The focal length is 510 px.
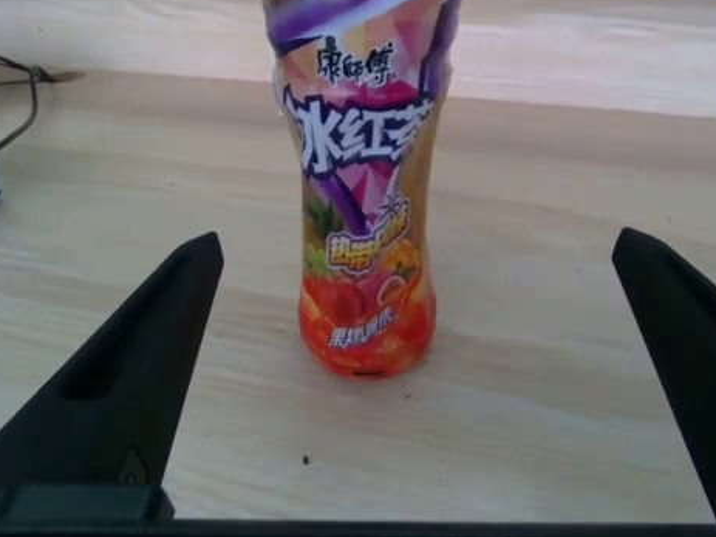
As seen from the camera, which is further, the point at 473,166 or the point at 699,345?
the point at 473,166

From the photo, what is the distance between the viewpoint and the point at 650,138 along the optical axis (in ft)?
1.43

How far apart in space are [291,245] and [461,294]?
0.371 ft

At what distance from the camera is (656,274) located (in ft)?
0.32

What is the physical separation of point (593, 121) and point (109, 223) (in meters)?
0.43

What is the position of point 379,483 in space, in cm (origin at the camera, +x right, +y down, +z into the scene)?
(0.9, 8.3, 19.6)

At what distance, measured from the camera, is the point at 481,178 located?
1.265 feet

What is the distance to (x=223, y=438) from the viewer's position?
0.22 meters

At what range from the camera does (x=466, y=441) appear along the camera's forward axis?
209 mm

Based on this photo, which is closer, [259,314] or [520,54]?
[259,314]

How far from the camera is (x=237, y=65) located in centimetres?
61.0

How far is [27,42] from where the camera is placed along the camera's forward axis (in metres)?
0.69

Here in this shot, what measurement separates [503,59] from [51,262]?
437 millimetres

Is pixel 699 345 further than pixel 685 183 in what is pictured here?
No

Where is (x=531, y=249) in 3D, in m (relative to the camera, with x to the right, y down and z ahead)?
(0.109, -0.012, 0.312)

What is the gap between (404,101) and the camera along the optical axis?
15.3 centimetres

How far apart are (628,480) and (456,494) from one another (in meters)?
0.07

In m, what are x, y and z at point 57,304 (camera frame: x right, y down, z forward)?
(-0.166, 0.020, 0.291)

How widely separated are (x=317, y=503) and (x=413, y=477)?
1.50 inches

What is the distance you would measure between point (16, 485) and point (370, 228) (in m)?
0.13

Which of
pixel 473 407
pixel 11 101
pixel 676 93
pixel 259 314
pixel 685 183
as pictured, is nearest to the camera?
pixel 473 407

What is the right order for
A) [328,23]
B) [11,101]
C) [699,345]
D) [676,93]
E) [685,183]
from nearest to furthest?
[699,345], [328,23], [685,183], [676,93], [11,101]

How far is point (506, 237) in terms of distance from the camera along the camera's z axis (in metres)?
0.32
